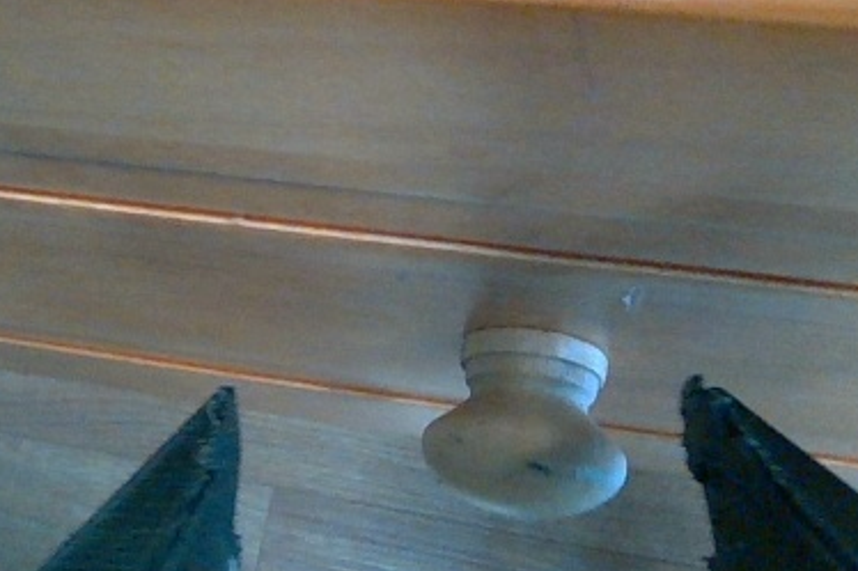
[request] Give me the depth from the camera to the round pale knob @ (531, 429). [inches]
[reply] approx. 4.1 inches
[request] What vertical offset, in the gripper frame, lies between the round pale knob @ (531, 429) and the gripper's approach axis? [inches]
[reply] down by 0.2 inches
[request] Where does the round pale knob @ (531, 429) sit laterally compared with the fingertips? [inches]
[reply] right by 0.4 inches
